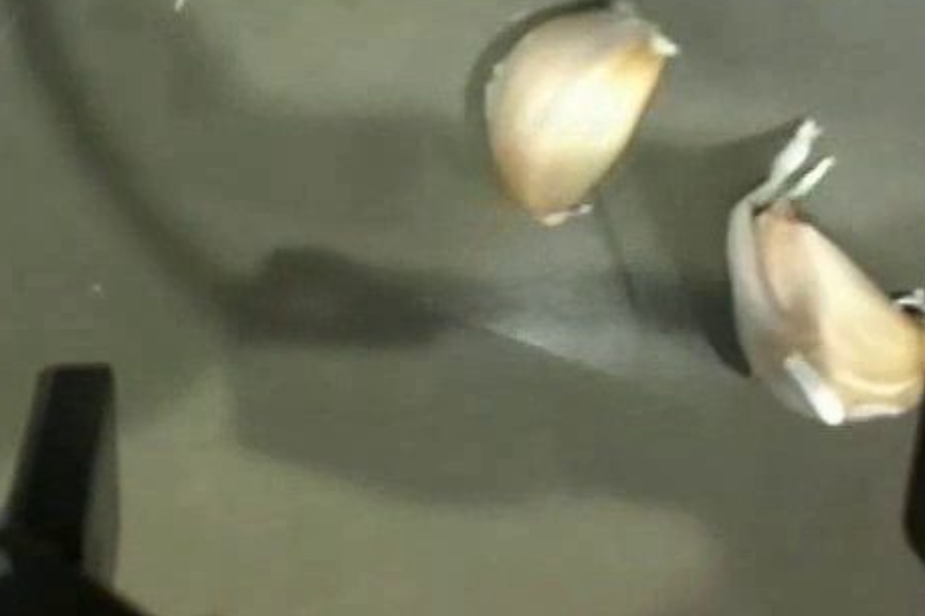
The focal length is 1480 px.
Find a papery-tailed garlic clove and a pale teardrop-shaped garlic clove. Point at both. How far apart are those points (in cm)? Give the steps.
Papery-tailed garlic clove: at (843, 326), depth ≈ 20.7 cm
Pale teardrop-shaped garlic clove: at (574, 110), depth ≈ 19.4 cm
Gap across the image ≈ 5.0 cm
Depth gap = 20.7 − 19.4 = 1.3 cm
Straight-line distance = √(gap across the image² + depth gap²) = √(5.0² + 1.3²) = 5.2 cm
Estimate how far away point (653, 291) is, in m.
0.21
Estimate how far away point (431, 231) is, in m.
0.21
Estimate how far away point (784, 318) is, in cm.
20.7
